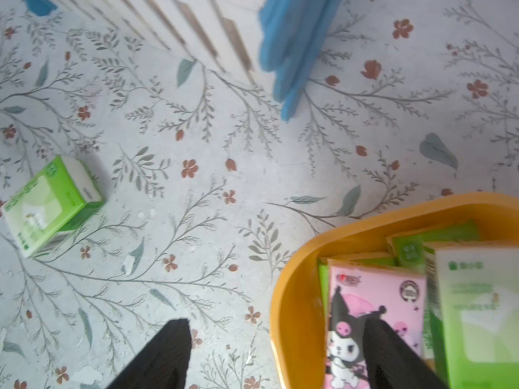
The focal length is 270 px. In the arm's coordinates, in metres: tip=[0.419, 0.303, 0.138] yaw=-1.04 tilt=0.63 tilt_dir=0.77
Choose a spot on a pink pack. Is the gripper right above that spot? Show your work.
Pink pack: at (369, 293)
Going straight down, the gripper lands at: (296, 293)
Gap right in the image ≈ 0.042 m
Gap up in the image ≈ 0.003 m
Image right, in the arm's axes = (cos(yaw), sin(yaw)) = (cos(-1.04), sin(-1.04)) = (0.506, -0.862)
Image up, in the arm's axes = (-sin(yaw), cos(yaw)) = (0.862, 0.506)
Move = gap right × image right + gap up × image up = 0.042 × (0.506, -0.862) + 0.003 × (0.862, 0.506) = (0.024, -0.035) m
New position = tip + move = (0.419, 0.303) + (0.024, -0.035) = (0.443, 0.268) m
Length of the move = √(0.024² + (-0.035)²) = 0.042 m
Lined up (within 0.02 m)? 0.042 ≥ 0.02, so no
